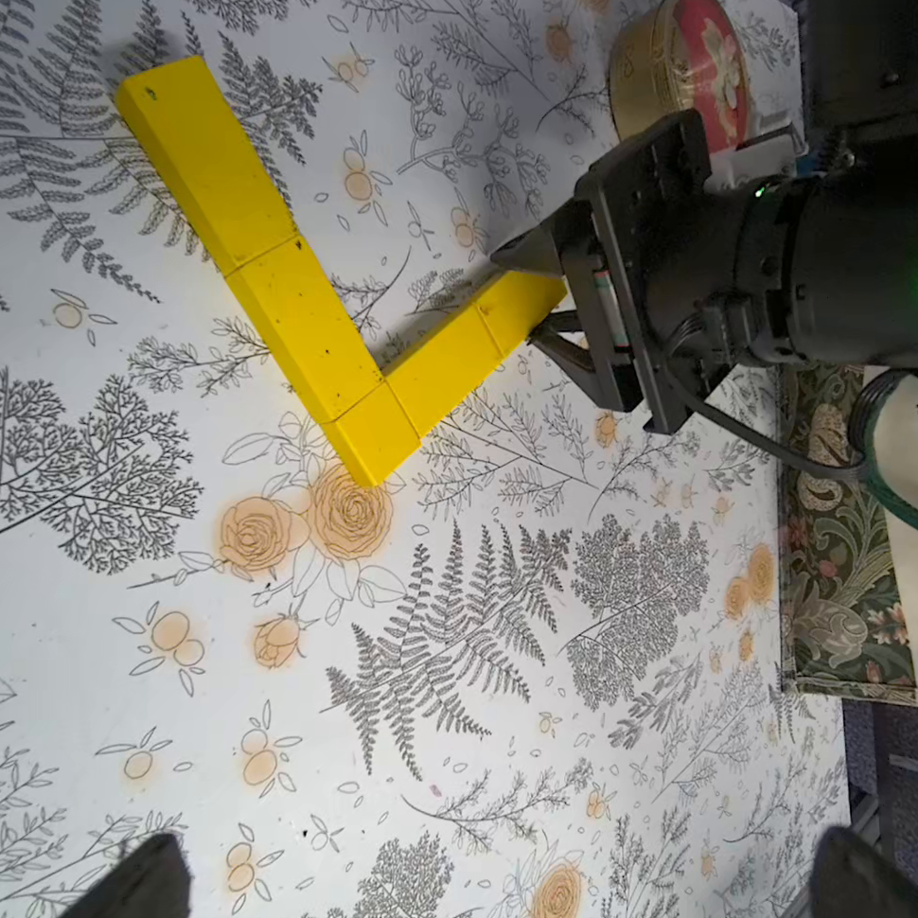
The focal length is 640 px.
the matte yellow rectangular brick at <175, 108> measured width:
0.031 meters.
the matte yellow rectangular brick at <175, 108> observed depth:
0.210 meters.
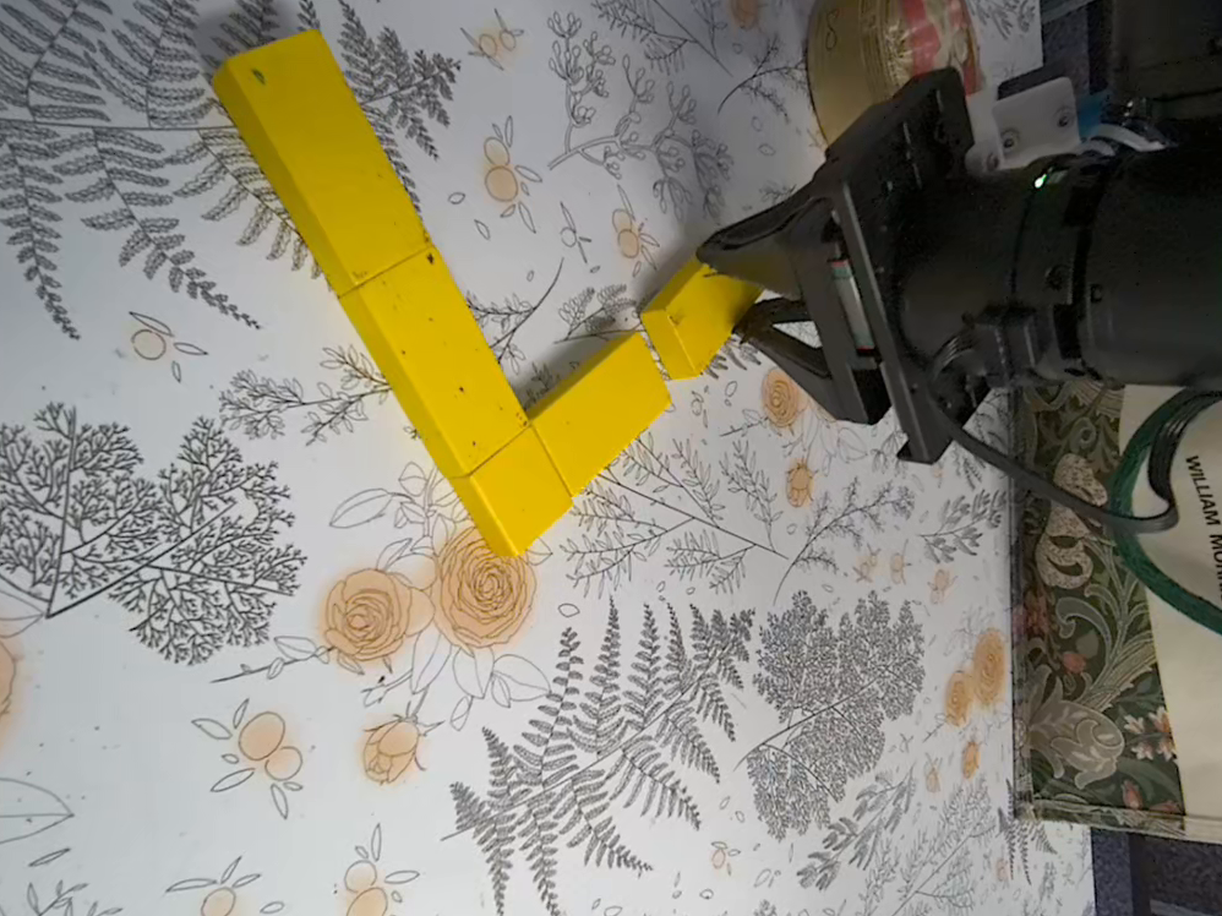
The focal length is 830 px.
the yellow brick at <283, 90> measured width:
0.032 meters.
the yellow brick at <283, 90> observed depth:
0.221 meters.
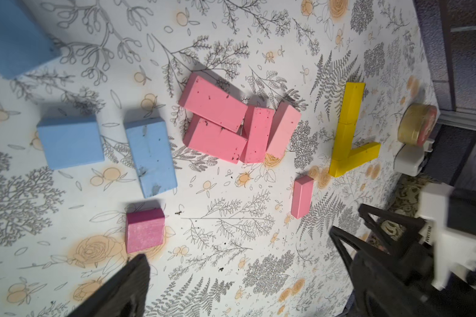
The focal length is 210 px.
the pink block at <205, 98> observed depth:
0.179 meters.
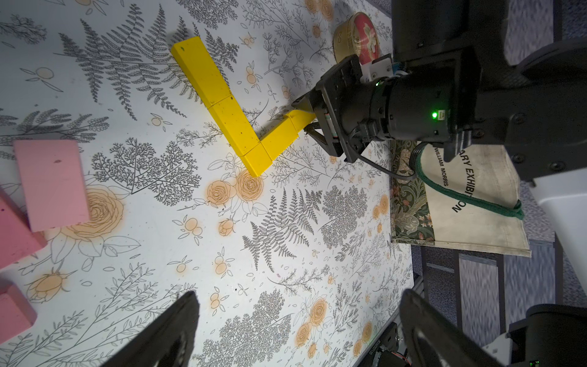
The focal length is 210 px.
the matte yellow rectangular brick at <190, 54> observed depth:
0.208 meters.
